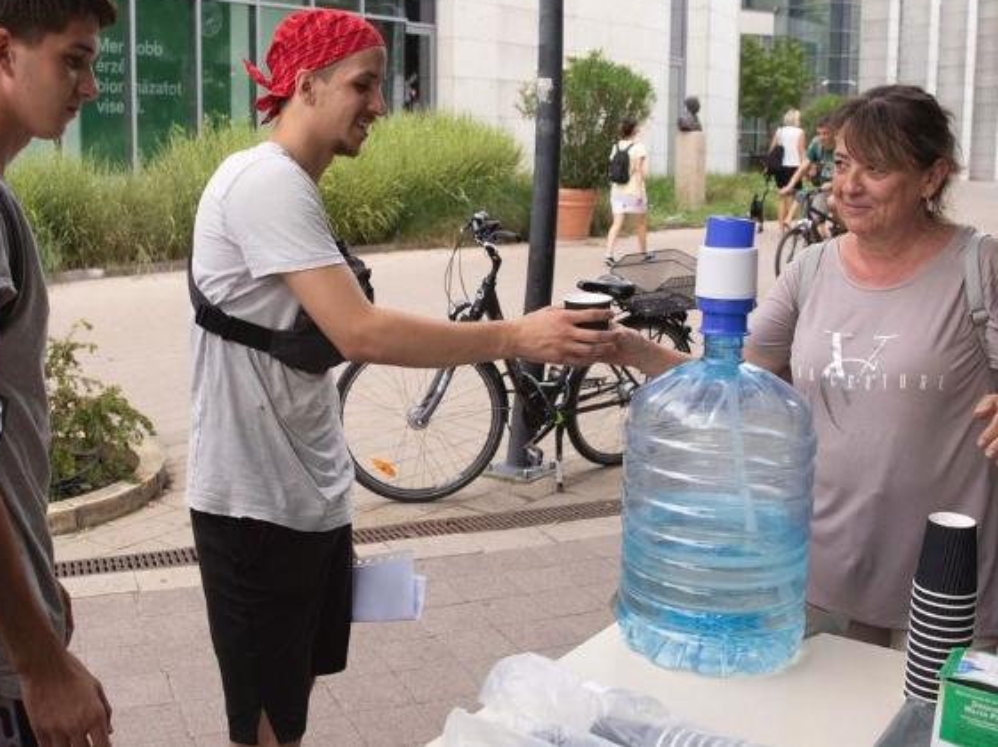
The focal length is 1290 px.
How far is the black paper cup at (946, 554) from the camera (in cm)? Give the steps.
Opposite edges: (948, 512), (948, 595)
Real span ~ 13.0 cm
Span in pixels = 595 - 512 = 83 px
Distance = focal length * real span / span in pixels = 1290 * 13.0 / 83 = 202.0 cm
